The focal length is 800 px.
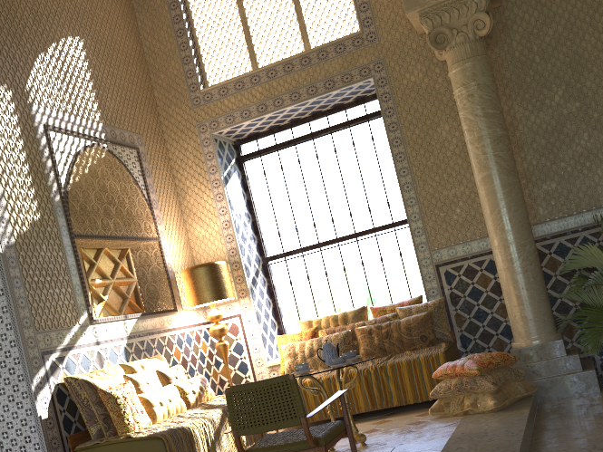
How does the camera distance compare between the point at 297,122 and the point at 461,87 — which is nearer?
the point at 461,87

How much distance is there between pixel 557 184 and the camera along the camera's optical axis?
468 inches

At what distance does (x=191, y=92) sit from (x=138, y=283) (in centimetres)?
353

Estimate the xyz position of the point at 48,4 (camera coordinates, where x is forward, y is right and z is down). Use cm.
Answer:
(1146, -354, -309)

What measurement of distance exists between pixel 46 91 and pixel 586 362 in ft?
27.0

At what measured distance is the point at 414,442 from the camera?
8675 mm

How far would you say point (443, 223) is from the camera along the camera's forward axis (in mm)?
12347

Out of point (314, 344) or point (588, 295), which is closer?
point (588, 295)

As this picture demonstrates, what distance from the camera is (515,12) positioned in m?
12.2

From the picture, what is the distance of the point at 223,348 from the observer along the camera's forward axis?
12.4 m

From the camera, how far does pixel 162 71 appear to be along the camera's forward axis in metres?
13.9

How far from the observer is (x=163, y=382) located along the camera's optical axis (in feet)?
34.8

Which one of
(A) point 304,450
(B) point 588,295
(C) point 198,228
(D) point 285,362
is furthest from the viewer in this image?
(C) point 198,228

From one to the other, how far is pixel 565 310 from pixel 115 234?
21.5ft

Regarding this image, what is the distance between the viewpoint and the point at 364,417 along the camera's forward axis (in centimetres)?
1158

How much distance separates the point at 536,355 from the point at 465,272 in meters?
1.82

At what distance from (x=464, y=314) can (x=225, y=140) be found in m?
5.08

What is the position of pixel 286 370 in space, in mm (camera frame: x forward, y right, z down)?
(12210, -234, 2228)

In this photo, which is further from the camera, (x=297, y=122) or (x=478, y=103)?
(x=297, y=122)

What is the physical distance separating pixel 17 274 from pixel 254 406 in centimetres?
406

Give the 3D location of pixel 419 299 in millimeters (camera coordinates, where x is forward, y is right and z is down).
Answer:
(12297, 1790, 1123)

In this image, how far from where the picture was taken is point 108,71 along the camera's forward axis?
41.3 ft

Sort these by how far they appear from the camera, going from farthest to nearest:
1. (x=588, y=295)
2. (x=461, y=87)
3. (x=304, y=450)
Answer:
(x=461, y=87)
(x=588, y=295)
(x=304, y=450)
